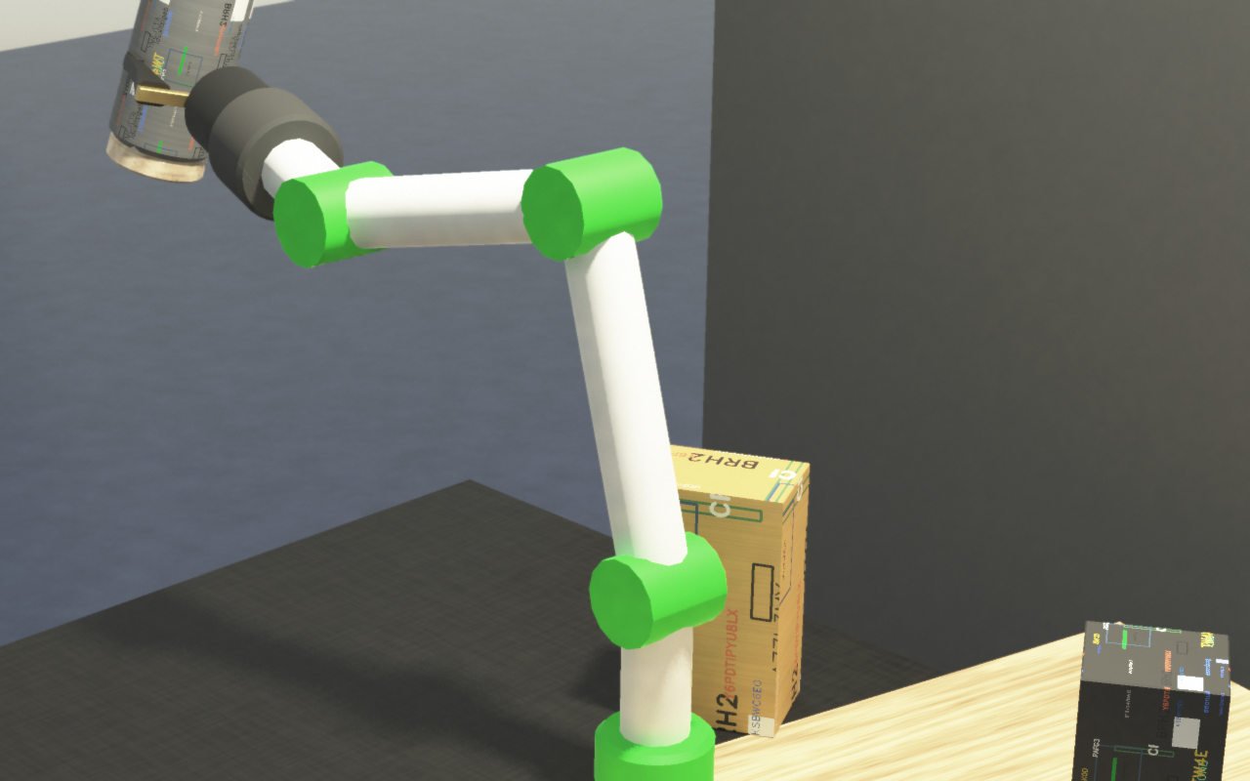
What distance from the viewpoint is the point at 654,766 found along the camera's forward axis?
1460 millimetres

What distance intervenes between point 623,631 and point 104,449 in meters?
2.355

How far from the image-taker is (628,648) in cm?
144.5

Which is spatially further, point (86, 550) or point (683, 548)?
point (86, 550)

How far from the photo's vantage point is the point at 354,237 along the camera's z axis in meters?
1.498

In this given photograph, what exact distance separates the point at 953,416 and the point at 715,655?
468 millimetres

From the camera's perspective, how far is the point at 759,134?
6.630 ft

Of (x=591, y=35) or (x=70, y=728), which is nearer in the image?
(x=70, y=728)

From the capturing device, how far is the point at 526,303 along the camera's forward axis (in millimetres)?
4331

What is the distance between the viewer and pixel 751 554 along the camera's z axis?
152.0 cm

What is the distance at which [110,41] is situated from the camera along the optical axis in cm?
614.4

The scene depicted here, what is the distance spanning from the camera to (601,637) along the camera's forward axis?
168.7 centimetres

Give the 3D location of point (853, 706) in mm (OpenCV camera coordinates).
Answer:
(143, 198, 1598)

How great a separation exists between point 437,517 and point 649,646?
448mm

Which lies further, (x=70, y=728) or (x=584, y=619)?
(x=584, y=619)

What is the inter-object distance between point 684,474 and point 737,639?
0.345 feet

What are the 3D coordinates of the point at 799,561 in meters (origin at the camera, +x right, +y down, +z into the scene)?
(0.107, 0.105, 1.566)
